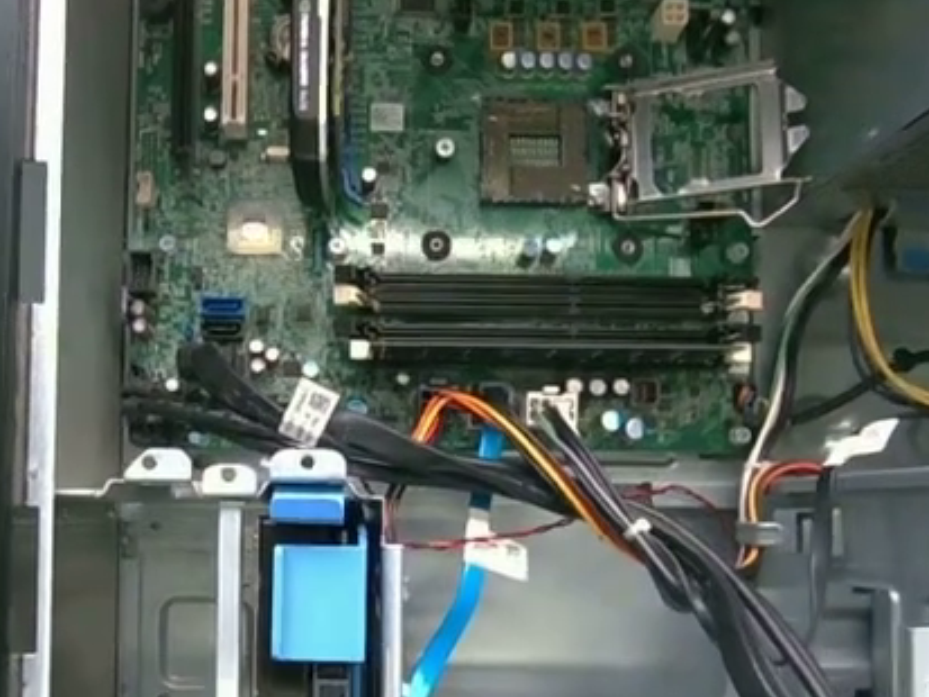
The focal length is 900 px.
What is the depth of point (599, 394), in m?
0.34
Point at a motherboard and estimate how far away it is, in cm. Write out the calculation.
Location: (406, 149)
Opposite edges: (134, 166), (716, 189)
Size in pixels = √((716 - 134)² + (189 - 166)²) = 582 px
Physical size ≈ 22.2 cm
Depth = focal length · physical size / size in pixels = 900 · 22.2 / 582 = 34.3 cm
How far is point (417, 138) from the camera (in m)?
0.35
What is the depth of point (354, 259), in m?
0.35
